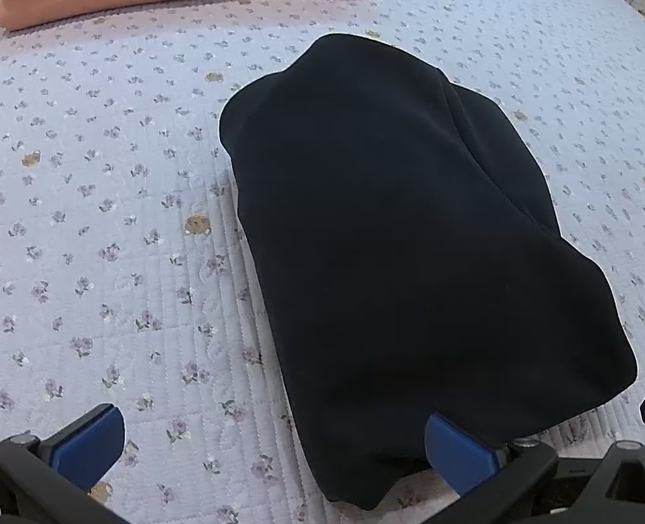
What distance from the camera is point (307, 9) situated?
1.826ft

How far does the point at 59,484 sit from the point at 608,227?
0.449 m

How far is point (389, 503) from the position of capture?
0.719ft

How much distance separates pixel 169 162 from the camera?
0.352 metres

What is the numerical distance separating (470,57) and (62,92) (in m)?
0.472

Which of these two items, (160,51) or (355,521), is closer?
(355,521)

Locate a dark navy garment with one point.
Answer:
(411, 243)

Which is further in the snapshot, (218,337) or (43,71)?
(43,71)

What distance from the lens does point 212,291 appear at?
0.942 feet

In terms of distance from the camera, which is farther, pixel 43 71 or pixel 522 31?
pixel 522 31

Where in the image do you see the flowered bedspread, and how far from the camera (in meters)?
(57, 243), 0.296 meters

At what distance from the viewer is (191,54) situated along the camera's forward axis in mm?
458

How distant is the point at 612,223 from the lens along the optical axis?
1.257ft

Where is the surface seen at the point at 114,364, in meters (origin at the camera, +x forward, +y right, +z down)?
(0.250, -0.121, 0.060)

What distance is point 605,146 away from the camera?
46.2 centimetres

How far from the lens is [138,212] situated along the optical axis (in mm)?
319

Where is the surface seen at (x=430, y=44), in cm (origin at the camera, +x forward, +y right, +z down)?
(52.9, 13.9, -27.1)

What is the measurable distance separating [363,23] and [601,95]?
341mm

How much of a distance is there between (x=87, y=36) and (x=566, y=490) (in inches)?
24.49
